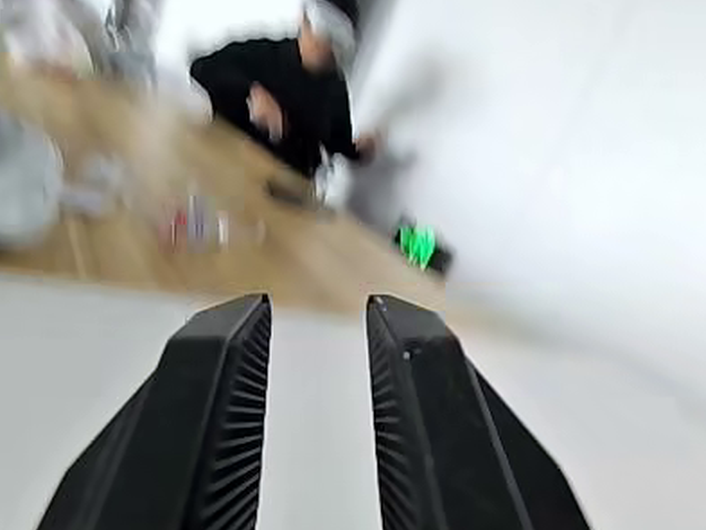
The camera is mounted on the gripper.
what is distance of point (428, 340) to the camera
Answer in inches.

2.8in

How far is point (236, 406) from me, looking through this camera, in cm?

6.7cm

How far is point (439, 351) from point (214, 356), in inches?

1.1in

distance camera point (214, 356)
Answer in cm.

6.9cm

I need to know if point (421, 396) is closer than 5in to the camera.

Yes

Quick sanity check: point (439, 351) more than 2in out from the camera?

Yes

